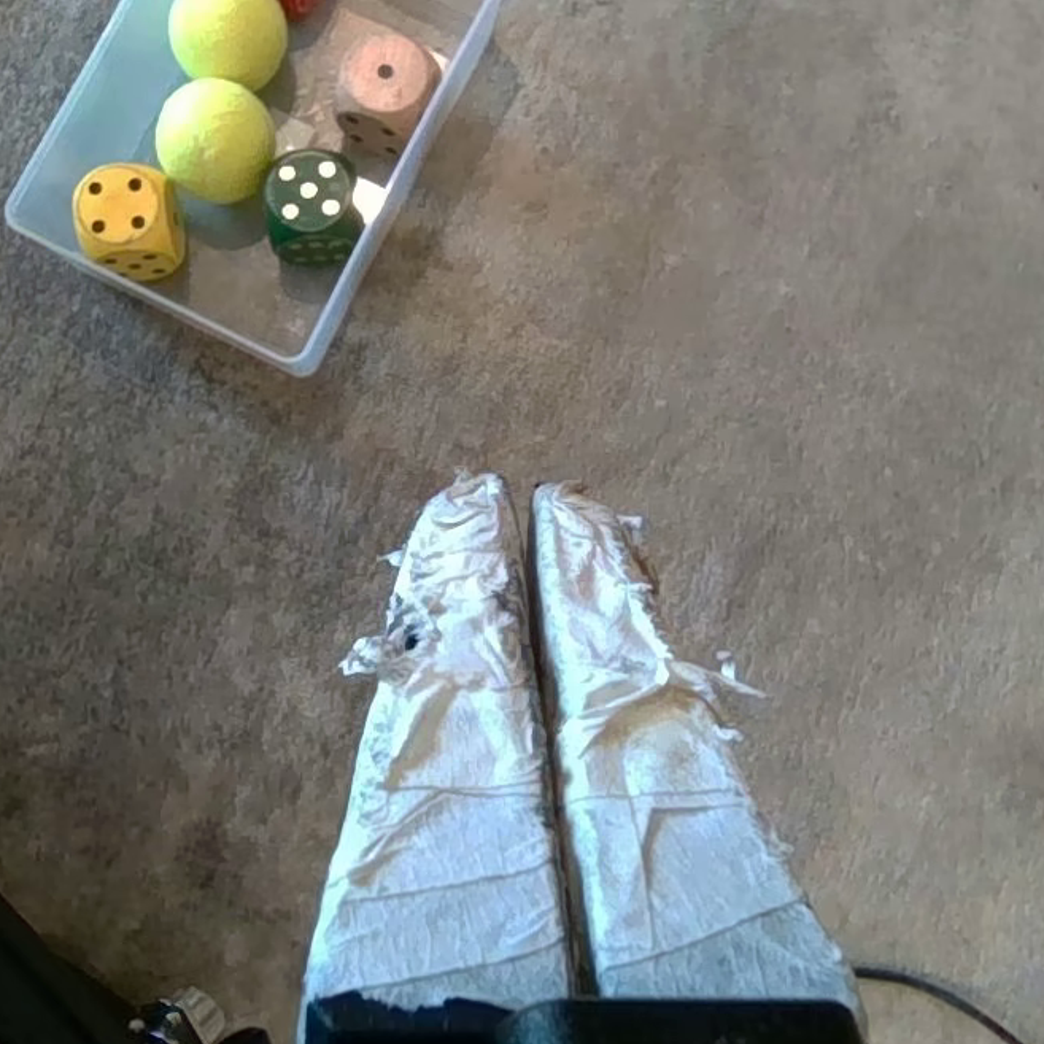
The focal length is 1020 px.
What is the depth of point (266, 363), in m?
0.605
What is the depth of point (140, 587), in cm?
59.5
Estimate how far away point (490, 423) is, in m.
0.605
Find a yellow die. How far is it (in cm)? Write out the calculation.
Location: (129, 221)
Endpoints: (113, 164), (143, 283)
Size in pixels = sqrt((143 - 113)^2 + (283 - 164)^2) = 123 px
Physical size: about 6.5 cm
Depth = focal length * physical size / size in pixels = 1020 * 6.5 / 123 = 53.9 cm
